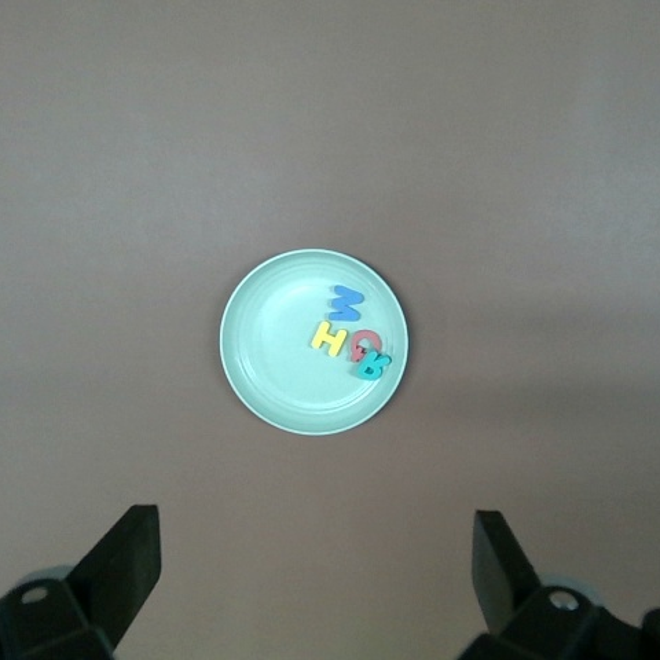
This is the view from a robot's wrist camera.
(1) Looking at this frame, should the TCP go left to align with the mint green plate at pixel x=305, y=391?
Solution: Yes.
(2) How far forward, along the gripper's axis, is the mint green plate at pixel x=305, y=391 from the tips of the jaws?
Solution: 16.8 inches.
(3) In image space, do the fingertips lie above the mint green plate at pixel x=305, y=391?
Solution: No.
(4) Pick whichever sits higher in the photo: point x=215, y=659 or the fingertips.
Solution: The fingertips.
